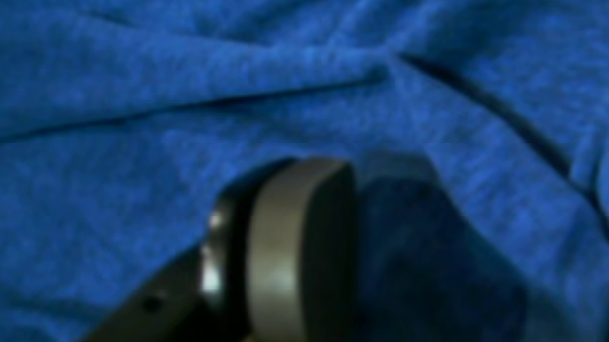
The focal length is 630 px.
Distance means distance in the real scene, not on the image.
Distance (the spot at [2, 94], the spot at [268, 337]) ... 119mm.
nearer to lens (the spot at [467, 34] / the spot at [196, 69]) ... The spot at [467, 34].
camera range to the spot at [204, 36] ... 146mm.
